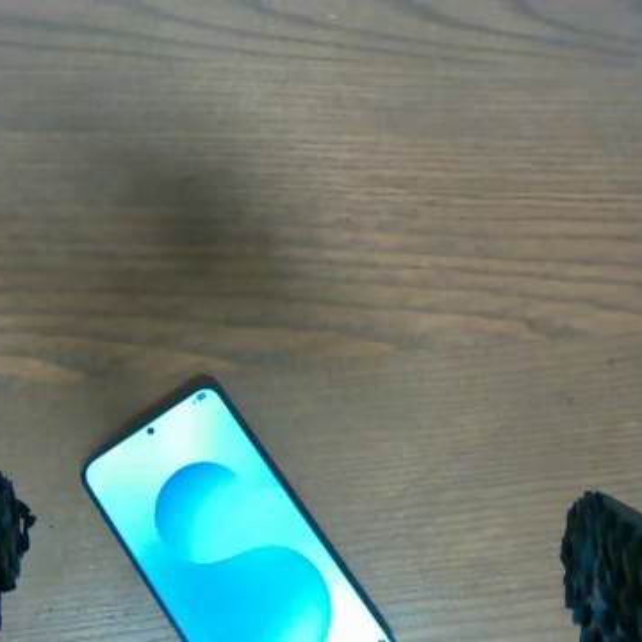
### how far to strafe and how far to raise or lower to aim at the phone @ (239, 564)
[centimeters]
left: 2.4, then down: 14.0

